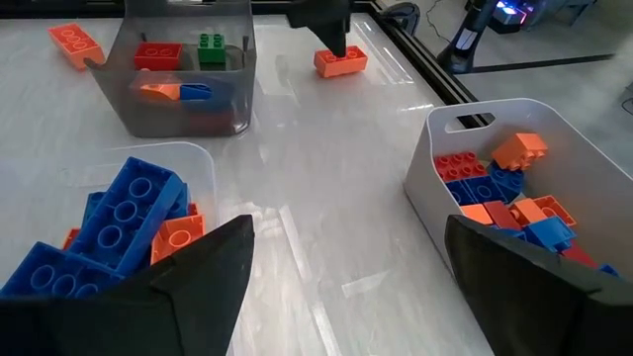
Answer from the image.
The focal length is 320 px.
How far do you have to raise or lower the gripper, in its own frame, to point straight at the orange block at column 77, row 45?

Up: 7.1 centimetres.

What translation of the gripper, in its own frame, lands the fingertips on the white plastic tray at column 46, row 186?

Left: 24.6 centimetres, down: 4.7 centimetres, forward: 16.0 centimetres.

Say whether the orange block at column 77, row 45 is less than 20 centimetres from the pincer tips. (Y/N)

N.

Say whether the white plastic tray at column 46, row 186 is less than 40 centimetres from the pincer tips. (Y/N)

Y.

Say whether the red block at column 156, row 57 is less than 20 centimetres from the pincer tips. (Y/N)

N.

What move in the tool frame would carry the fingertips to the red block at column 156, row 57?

Left: 20.2 centimetres, up: 5.7 centimetres, forward: 31.0 centimetres.

